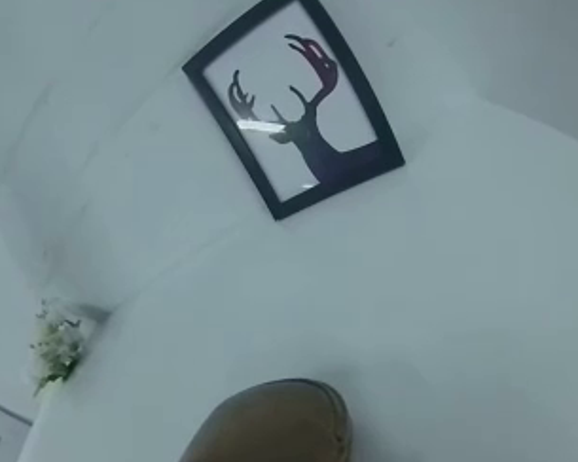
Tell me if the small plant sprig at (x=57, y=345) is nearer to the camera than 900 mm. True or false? true
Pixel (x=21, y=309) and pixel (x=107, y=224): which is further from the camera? pixel (x=21, y=309)
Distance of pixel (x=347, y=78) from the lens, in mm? 274
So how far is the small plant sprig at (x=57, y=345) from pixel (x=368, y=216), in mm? 533
